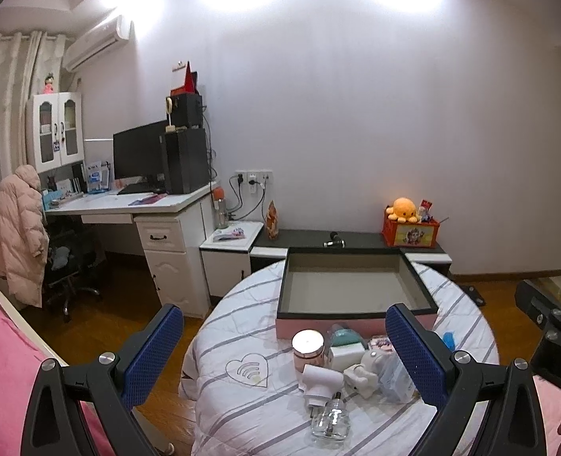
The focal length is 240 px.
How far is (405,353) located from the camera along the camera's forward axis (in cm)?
8.2

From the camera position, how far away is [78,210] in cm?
123.5

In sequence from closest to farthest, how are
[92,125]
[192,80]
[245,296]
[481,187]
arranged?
1. [245,296]
2. [192,80]
3. [481,187]
4. [92,125]

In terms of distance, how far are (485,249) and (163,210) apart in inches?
88.55

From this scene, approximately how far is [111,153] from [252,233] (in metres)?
1.452

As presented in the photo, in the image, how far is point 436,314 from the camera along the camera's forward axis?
33.9cm

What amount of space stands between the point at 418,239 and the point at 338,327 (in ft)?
3.979

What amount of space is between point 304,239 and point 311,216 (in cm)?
19.1

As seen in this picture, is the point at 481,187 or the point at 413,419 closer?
the point at 413,419

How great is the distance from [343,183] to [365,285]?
1.069 meters

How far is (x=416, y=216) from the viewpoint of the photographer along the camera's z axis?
128.7cm

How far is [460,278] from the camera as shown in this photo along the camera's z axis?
1.534 m

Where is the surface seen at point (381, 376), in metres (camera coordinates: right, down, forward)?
(0.137, 0.199, 0.266)

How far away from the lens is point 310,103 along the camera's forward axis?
1326 mm

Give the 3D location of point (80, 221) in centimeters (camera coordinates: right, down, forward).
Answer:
(-155.1, -6.1, 142.1)

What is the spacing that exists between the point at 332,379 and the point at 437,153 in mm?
1555

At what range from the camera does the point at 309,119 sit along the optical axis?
1364mm

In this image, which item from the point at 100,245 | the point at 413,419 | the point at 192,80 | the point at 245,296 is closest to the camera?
the point at 413,419

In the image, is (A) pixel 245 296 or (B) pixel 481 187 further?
(B) pixel 481 187

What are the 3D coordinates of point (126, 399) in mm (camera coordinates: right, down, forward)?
(-50, 55, 53)

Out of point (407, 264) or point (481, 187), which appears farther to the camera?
point (481, 187)

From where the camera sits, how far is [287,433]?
0.219 meters

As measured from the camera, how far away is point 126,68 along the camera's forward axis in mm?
1361
